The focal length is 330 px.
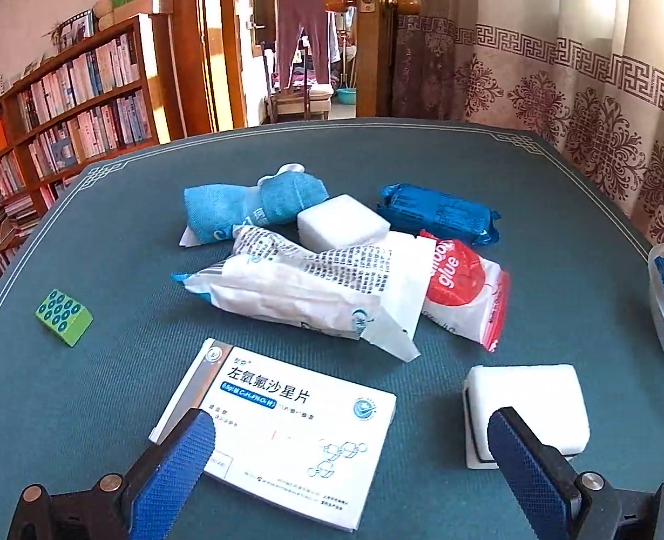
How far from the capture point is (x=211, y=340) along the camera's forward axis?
162 millimetres

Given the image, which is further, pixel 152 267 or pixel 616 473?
pixel 152 267

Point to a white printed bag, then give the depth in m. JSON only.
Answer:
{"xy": [308, 286], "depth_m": 0.164}

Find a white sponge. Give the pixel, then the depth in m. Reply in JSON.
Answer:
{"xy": [529, 410], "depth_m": 0.119}

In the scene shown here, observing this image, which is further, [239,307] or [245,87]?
[245,87]

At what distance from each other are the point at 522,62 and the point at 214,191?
0.634 meters

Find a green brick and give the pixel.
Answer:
[64,315]

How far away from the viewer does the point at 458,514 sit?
110mm

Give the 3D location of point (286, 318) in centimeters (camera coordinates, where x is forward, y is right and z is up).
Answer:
(17.4, -2.4, -2.5)

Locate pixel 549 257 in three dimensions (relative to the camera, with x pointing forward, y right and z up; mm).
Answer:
(237, 182, 17)

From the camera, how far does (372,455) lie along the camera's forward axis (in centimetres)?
11.8

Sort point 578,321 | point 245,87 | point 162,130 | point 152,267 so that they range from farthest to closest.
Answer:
point 245,87 → point 162,130 → point 152,267 → point 578,321

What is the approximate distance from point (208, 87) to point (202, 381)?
1.377m

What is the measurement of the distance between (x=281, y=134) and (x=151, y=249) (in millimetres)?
251

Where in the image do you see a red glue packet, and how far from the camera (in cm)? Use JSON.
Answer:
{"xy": [465, 286], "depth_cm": 18.1}

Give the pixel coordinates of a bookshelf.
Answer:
(54, 113)

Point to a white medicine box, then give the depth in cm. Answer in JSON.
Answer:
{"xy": [286, 426], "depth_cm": 12.9}

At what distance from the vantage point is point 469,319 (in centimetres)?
17.3

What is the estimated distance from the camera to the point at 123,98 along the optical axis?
0.974m

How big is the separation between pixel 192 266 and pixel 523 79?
681 mm

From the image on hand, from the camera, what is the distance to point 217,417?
13.2 cm

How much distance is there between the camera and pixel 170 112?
1112 mm

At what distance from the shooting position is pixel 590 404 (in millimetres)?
141
